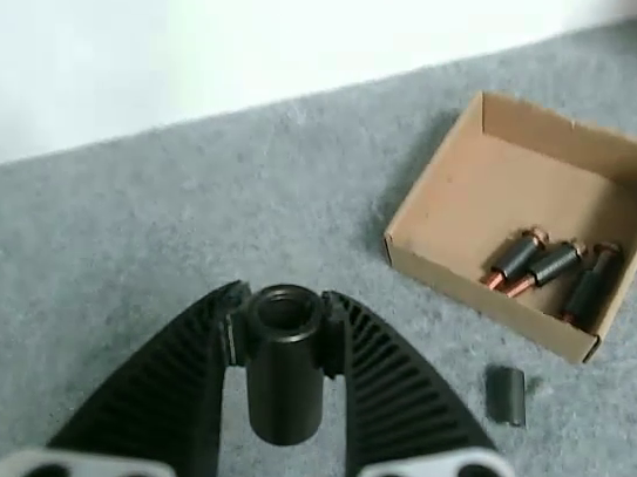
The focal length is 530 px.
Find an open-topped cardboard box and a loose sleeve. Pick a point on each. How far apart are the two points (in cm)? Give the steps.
Open-topped cardboard box: at (463, 285), depth: about 36.6 cm
Loose sleeve: at (505, 395), depth: about 34.1 cm
Offset across the image: about 7.0 cm
Depth offset = 36.6 - 34.1 = 2.5 cm
Total distance = sqrt(offset across the image^2 + depth offset^2) = sqrt(7.0^2 + 2.5^2) = 7.4 cm
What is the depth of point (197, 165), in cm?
52.4
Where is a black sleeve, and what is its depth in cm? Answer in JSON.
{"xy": [282, 379], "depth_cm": 11.3}
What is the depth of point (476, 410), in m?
0.353
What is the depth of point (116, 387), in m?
0.088
